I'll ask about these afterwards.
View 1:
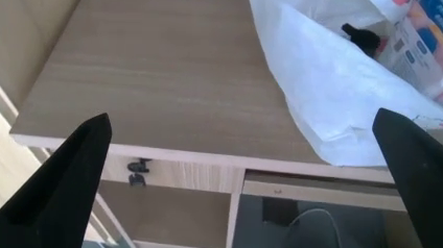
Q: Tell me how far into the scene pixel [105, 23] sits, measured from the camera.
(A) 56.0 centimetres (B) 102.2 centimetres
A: A
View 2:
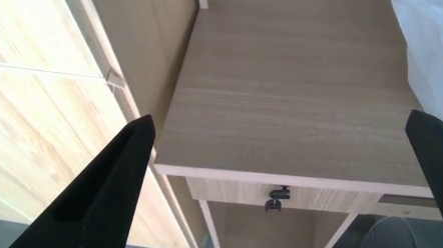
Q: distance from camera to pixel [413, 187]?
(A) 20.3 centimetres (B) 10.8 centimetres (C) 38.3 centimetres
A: C
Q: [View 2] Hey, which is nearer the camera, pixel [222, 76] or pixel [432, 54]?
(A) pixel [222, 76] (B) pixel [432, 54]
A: B
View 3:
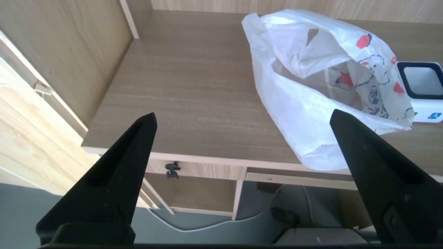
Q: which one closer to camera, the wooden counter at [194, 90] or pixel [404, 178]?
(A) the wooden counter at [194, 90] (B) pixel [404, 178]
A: B
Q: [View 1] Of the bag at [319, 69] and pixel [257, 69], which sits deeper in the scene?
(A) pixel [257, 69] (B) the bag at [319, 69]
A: A
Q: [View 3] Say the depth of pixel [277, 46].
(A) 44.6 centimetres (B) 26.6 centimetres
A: A
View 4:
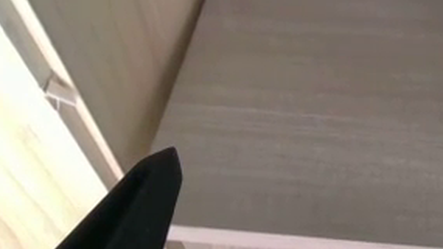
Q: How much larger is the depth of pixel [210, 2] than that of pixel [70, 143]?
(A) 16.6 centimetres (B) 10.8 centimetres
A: A
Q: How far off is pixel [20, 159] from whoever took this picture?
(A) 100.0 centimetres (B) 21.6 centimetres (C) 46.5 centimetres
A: C
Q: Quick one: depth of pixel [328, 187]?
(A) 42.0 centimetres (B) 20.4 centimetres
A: A
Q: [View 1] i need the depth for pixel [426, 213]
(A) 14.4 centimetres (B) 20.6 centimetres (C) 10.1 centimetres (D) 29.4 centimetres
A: C
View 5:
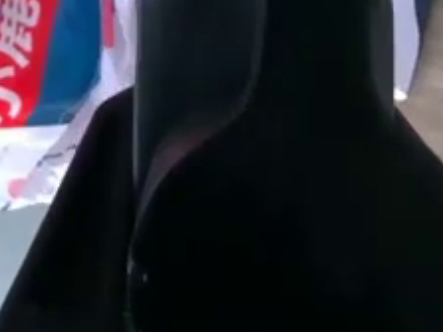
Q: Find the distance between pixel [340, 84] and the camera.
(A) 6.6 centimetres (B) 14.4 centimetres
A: A
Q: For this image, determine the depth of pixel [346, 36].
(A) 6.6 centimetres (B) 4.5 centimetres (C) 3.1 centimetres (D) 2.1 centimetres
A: A
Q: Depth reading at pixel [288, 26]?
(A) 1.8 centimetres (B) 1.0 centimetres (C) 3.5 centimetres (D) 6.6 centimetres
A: D
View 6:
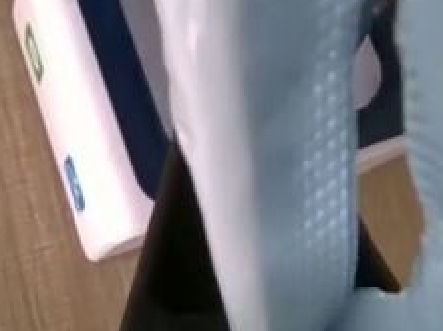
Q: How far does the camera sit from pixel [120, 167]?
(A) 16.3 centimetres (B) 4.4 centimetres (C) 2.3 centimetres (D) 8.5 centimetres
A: A
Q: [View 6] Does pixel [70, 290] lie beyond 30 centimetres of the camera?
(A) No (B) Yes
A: A
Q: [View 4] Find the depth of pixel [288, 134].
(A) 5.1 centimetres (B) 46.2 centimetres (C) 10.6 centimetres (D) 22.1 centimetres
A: B
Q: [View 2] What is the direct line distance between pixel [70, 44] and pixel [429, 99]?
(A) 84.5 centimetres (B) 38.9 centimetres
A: B
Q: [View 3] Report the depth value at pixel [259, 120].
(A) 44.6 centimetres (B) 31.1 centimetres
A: A
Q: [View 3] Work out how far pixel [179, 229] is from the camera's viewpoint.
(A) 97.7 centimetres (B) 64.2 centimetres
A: A
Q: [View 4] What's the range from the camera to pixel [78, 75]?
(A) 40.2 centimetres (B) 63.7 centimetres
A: A
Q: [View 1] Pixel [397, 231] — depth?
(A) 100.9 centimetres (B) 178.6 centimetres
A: A
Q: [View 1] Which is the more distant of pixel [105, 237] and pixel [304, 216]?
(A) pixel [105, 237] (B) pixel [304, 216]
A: B
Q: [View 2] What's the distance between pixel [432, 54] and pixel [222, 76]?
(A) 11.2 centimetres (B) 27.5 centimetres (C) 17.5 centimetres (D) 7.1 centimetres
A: B
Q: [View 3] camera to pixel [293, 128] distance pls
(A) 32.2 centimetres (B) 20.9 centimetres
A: A
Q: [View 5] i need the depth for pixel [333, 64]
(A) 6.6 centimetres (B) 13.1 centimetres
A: A
